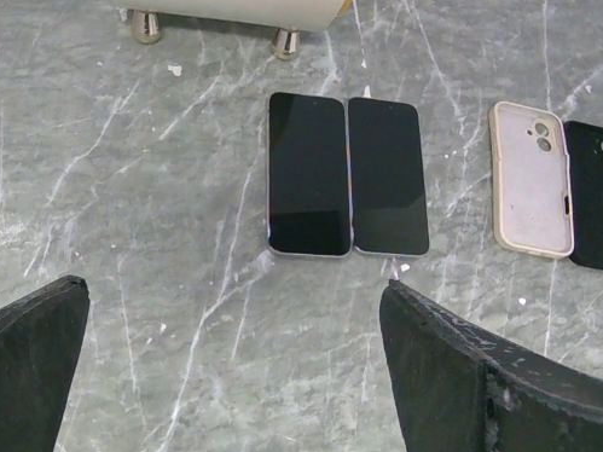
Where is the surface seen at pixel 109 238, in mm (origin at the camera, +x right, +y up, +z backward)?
(-145, -9, -383)

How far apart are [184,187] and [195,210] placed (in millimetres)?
21

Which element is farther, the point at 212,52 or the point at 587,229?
the point at 587,229

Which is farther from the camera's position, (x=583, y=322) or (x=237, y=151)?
(x=583, y=322)

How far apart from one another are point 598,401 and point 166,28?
0.464 metres

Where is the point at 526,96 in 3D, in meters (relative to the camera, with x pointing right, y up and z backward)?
(0.228, 0.133, -0.555)

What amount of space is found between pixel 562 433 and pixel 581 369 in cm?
46.5

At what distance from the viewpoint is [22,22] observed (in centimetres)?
41.7

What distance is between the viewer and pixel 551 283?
0.488 meters

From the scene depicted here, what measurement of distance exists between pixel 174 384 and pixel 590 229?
1.336ft

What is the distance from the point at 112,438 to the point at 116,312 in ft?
0.280

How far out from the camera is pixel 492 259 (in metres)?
0.477

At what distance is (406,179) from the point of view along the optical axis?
467mm

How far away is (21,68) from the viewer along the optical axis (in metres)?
0.404

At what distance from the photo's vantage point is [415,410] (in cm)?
11.8

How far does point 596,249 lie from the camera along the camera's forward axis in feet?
1.674

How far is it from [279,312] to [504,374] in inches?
12.91

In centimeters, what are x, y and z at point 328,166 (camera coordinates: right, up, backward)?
(2.1, 5.1, -44.9)

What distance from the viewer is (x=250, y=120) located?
45.1 cm

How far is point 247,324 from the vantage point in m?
0.394

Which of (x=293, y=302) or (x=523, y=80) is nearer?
(x=293, y=302)

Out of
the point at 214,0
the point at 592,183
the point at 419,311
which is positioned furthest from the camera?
the point at 592,183

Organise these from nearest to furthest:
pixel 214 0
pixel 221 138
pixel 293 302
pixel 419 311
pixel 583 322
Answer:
pixel 419 311, pixel 214 0, pixel 293 302, pixel 221 138, pixel 583 322
